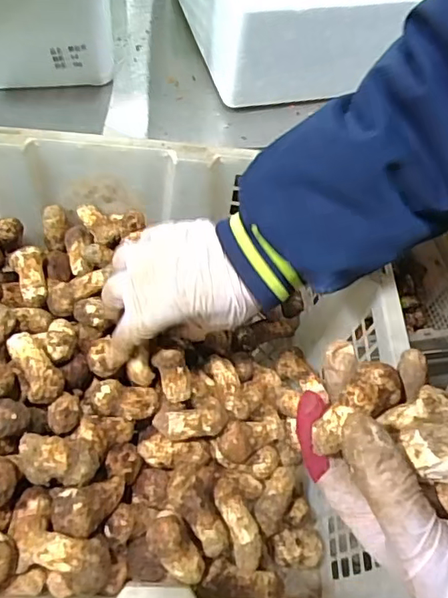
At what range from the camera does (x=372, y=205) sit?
32.3cm

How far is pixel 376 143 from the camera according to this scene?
1.007 feet

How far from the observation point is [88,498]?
14.28 inches

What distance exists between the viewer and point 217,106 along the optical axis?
54.6 centimetres

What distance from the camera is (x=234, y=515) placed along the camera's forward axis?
0.41m

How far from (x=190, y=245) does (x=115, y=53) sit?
0.31m

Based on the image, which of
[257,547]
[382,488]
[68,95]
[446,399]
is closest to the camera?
[382,488]

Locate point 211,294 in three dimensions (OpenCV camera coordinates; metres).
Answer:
(-0.009, -0.004, 0.365)

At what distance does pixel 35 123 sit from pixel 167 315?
0.29m

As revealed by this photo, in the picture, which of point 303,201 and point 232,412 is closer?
point 303,201

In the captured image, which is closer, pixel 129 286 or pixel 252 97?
pixel 129 286

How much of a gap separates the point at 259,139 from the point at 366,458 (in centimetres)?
37.4

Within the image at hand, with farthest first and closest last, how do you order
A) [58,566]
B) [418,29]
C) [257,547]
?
[257,547] > [58,566] > [418,29]

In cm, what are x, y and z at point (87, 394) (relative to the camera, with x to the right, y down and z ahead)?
(-11.3, 7.7, 44.0)

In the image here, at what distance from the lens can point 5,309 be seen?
1.313 feet

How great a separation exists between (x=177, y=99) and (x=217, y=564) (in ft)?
1.41

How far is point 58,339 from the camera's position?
15.79 inches

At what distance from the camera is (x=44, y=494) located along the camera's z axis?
37.3 cm

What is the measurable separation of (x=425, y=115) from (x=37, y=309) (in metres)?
0.32

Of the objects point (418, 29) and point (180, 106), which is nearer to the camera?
point (418, 29)

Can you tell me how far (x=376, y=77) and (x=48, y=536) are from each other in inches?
13.86

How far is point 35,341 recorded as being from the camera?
0.40 meters

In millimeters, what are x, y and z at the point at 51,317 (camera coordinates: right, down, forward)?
(-143, 14, 433)
